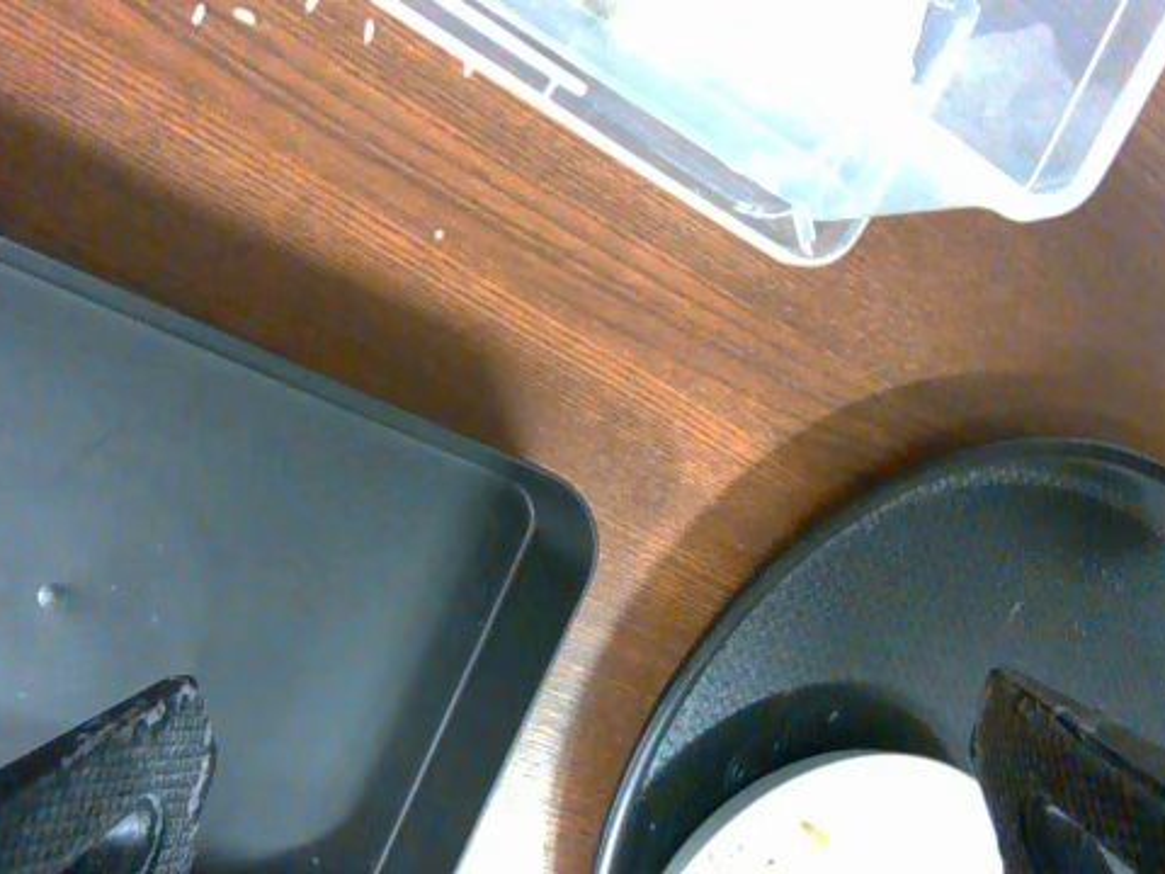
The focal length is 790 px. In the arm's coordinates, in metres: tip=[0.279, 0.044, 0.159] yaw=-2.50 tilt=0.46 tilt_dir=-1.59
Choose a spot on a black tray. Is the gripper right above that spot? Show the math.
Black tray: pixel (1042, 559)
Where the gripper would land: (445, 490)
Offset right in the picture ~ 0.251 m
Offset up in the picture ~ -0.042 m
Picture right, in the arm's axes = (cos(yaw), sin(yaw)) = (cos(-2.50), sin(-2.50)) = (-0.801, -0.598)
Picture up, in the arm's axes = (-sin(yaw), cos(yaw)) = (0.598, -0.801)
Move = offset right * picture right + offset up * picture up = 0.251 * (-0.801, -0.598) + (-0.042) * (0.598, -0.801) = (-0.226, -0.116) m
New position = tip + move = (0.279, 0.044) + (-0.226, -0.116) = (0.053, -0.072) m
Length of the move = sqrt((-0.226)**2 + (-0.116)**2) = 0.254 m
Lined up (within 0.02 m)? 0.254 >= 0.02, so no
